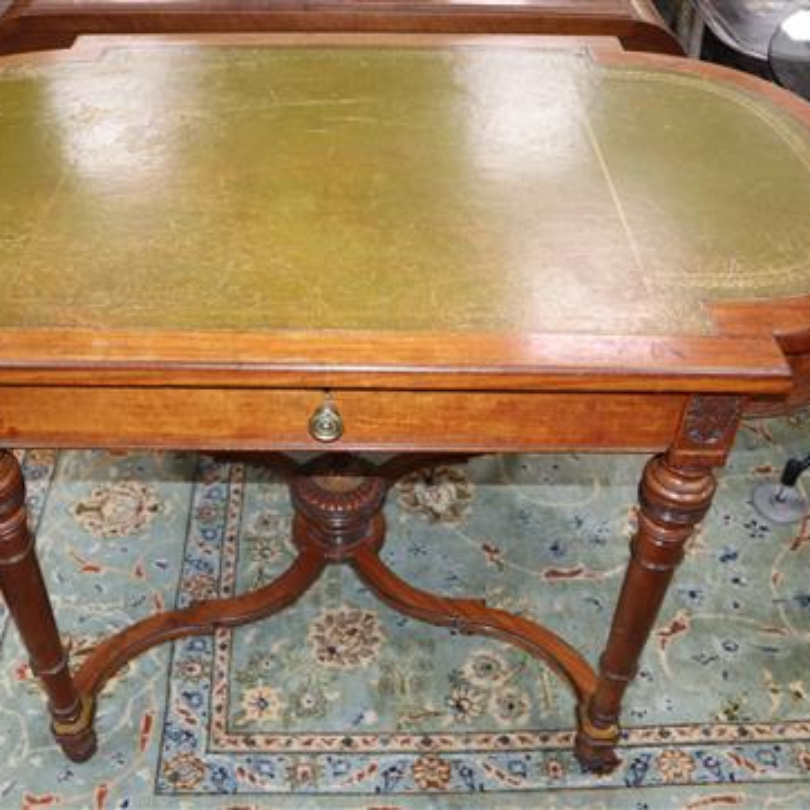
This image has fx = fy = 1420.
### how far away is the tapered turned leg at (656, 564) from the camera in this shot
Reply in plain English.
1.46 metres or so.

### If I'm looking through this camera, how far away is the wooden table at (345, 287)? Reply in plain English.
Maybe 1.32 metres.

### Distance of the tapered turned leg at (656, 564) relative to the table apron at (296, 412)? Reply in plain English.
Estimated: 0.42 metres.

